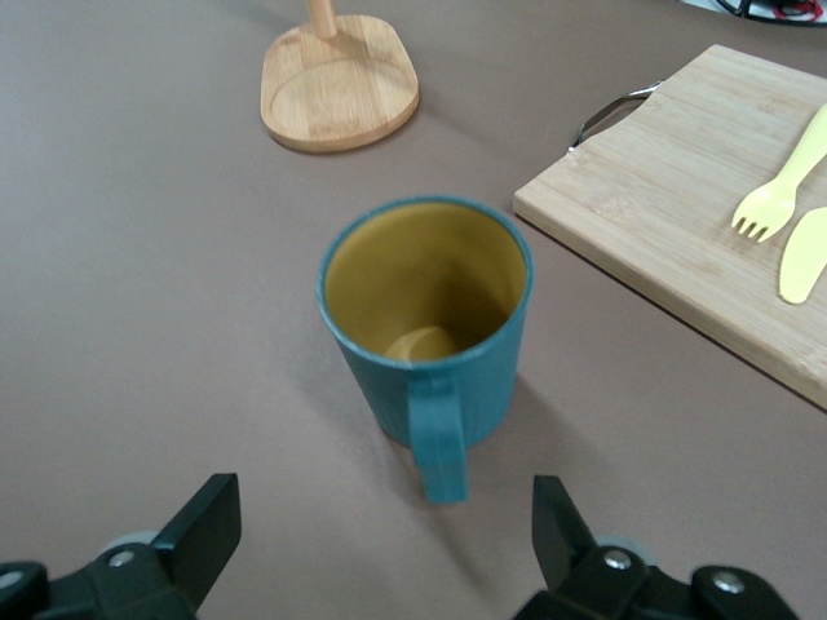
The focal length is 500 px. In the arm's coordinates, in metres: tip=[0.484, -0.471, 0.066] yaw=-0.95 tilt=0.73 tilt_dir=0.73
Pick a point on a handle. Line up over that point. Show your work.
Handle: pixel (434, 413)
Going straight down, the gripper lands at: (412, 550)
Gap right in the picture ≈ 0.018 m
Gap up in the picture ≈ 0.025 m
Picture right, in the arm's axes = (cos(yaw), sin(yaw)) = (cos(-0.95), sin(-0.95)) = (0.582, -0.813)
Picture up, in the arm's axes = (-sin(yaw), cos(yaw)) = (0.813, 0.582)
Move = gap right × picture right + gap up × picture up = 0.018 × (0.582, -0.813) + 0.025 × (0.813, 0.582) = (0.031, 0.000) m
Target = tip + move = (0.484, -0.471) + (0.031, 0.000) = (0.515, -0.471) m
Length of the move = √(0.031² + 0.000²) = 0.031 m
Lined up already (within 0.02 m)? 0.031 ≥ 0.02, so no
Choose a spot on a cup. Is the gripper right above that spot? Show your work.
Cup: pixel (423, 287)
Going straight down, the gripper lands at: (412, 550)
Gap right in the picture ≈ 0.012 m
Gap up in the picture ≈ 0.118 m
Picture right, in the arm's axes = (cos(yaw), sin(yaw)) = (cos(-0.95), sin(-0.95)) = (0.582, -0.813)
Picture up, in the arm's axes = (-sin(yaw), cos(yaw)) = (0.813, 0.582)
Move = gap right × picture right + gap up × picture up = 0.012 × (0.582, -0.813) + 0.118 × (0.813, 0.582) = (0.103, 0.059) m
Target = tip + move = (0.484, -0.471) + (0.103, 0.059) = (0.587, -0.412) m
Length of the move = √(0.103² + 0.059²) = 0.119 m
Lined up (within 0.02 m)? 0.119 ≥ 0.02, so no
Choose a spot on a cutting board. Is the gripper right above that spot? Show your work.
Cutting board: pixel (644, 196)
Going straight down, the gripper lands at: (412, 550)
Gap right in the picture ≈ 0.150 m
Gap up in the picture ≈ 0.194 m
Picture right, in the arm's axes = (cos(yaw), sin(yaw)) = (cos(-0.95), sin(-0.95)) = (0.582, -0.813)
Picture up, in the arm's axes = (-sin(yaw), cos(yaw)) = (0.813, 0.582)
Move = gap right × picture right + gap up × picture up = 0.150 × (0.582, -0.813) + 0.194 × (0.813, 0.582) = (0.245, -0.009) m
Target = tip + move = (0.484, -0.471) + (0.245, -0.009) = (0.729, -0.480) m
Length of the move = √(0.245² + (-0.009)²) = 0.245 m
Lined up (within 0.02 m)? 0.245 ≥ 0.02, so no
